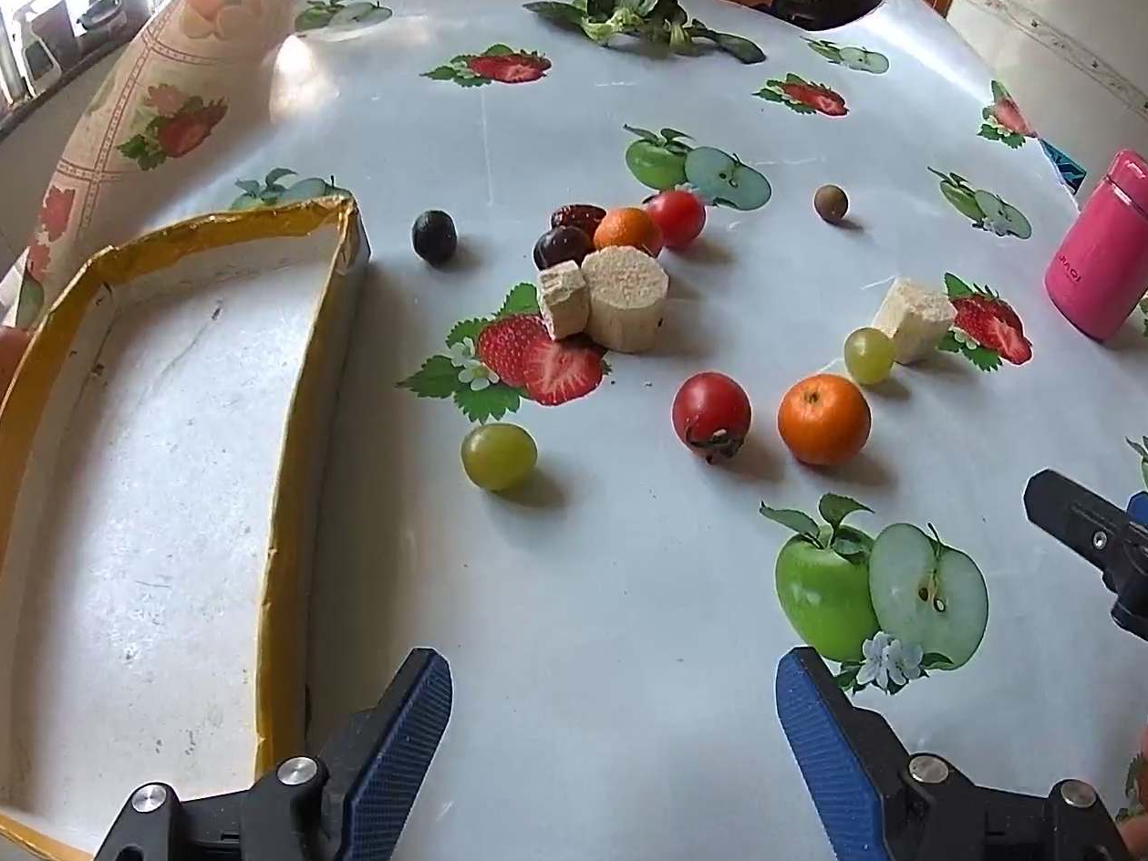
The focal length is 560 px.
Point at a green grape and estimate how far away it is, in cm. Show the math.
Location: (501, 456)
Endpoints: (461, 457), (536, 457)
Span in pixels = 536 - 461 = 75 px
Real span: about 2.6 cm
Depth = focal length * real span / span in pixels = 560 * 2.6 / 75 = 19.4 cm
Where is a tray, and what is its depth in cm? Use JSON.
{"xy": [207, 464], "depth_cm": 19.4}
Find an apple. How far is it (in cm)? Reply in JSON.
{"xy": [931, 600], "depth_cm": 18.6}
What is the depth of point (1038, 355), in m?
0.256
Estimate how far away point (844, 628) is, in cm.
17.9
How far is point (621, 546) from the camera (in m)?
0.194
